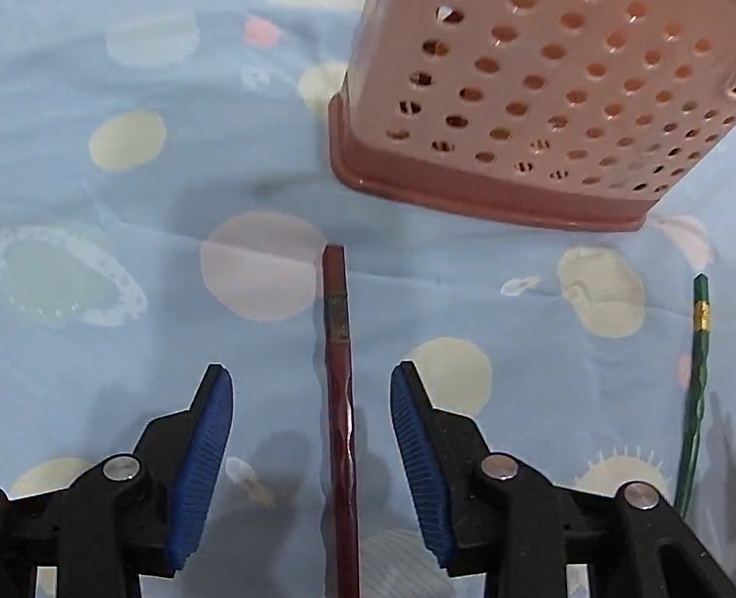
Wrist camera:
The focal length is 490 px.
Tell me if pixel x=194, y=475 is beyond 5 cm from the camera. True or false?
True

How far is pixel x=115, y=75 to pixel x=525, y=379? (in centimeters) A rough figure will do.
23 cm or so.

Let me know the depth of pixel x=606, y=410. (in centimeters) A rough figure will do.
Roughly 19 cm from the viewpoint.

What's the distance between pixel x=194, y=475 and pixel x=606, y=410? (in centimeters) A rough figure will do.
Estimated: 17 cm.

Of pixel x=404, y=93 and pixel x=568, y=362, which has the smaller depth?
Pixel x=404, y=93 is in front.

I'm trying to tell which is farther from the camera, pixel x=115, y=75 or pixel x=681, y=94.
Pixel x=115, y=75 is farther.

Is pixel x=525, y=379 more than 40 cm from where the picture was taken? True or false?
False

